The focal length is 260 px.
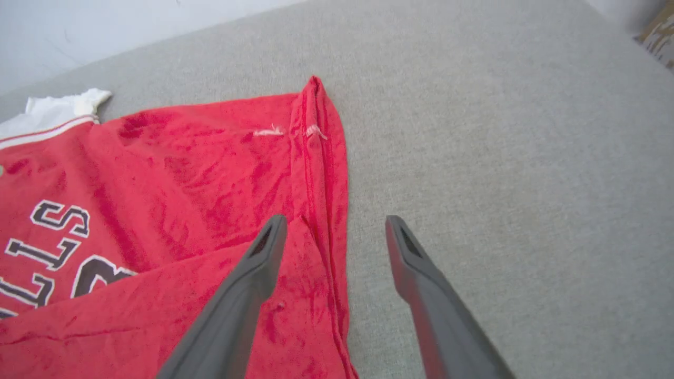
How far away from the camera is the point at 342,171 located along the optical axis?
7.91 inches

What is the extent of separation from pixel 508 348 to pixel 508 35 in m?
0.288

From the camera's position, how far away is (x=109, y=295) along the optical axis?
6.87 inches

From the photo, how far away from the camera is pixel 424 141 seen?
20.7 centimetres

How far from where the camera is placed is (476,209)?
0.183 metres

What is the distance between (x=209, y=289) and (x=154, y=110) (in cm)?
18.7

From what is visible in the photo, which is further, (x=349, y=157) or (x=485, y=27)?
(x=485, y=27)

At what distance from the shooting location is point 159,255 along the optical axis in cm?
18.9

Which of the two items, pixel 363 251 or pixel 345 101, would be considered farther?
pixel 345 101

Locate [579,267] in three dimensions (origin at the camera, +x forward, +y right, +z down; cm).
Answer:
(16.3, 15.9, 5.2)

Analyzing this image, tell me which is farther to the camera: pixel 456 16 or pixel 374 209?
pixel 456 16

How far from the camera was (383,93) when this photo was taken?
0.772ft

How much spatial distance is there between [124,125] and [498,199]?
12.96 inches

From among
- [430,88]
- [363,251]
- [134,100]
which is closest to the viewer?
[363,251]

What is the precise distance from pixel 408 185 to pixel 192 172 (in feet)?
0.568

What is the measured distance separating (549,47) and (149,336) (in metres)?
0.418

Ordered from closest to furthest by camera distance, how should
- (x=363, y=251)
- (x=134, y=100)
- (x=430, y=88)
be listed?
1. (x=363, y=251)
2. (x=430, y=88)
3. (x=134, y=100)

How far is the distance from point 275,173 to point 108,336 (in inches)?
6.26

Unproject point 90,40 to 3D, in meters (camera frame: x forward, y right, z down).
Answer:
(0.468, -0.463, -0.280)

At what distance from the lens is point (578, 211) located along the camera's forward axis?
6.89 inches

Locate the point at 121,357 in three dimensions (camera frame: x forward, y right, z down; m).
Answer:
(0.165, -0.141, 0.112)

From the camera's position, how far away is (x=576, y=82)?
224 millimetres

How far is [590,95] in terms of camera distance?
216 mm
